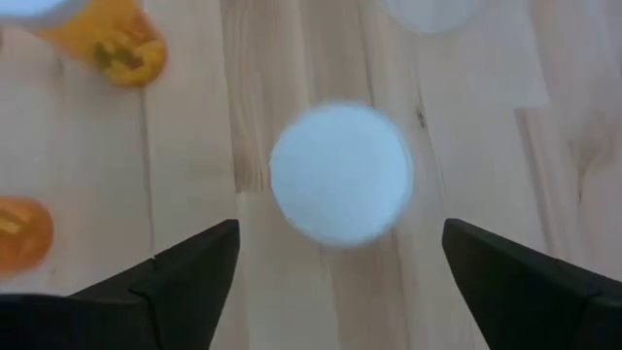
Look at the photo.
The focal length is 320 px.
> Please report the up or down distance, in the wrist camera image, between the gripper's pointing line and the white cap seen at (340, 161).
up 2.5 cm
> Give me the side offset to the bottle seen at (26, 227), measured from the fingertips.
left 14.8 cm
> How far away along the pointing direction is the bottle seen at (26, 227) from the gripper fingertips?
3.6 cm
